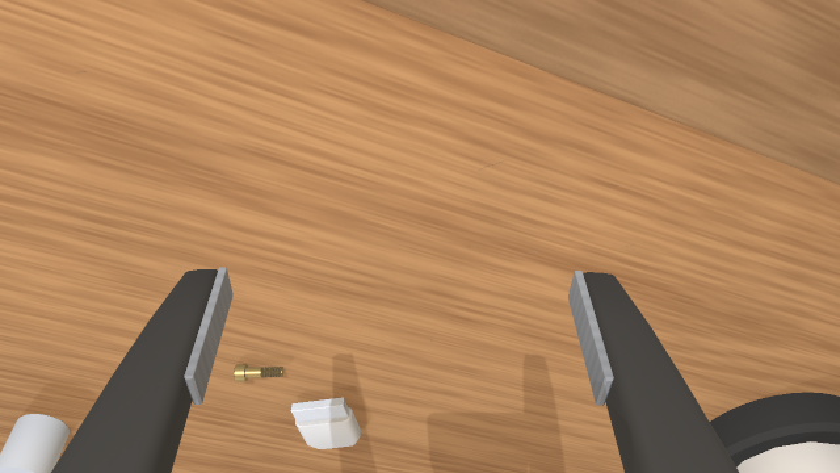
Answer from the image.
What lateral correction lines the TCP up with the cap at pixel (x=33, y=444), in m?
left 0.182 metres
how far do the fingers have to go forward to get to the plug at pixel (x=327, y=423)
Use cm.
around 8.3 centimetres
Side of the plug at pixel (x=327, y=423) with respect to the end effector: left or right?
left
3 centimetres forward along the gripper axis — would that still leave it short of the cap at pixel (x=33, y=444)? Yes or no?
yes
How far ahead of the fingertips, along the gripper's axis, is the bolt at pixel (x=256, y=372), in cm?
around 8.5 centimetres
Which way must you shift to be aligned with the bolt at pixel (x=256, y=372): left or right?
left
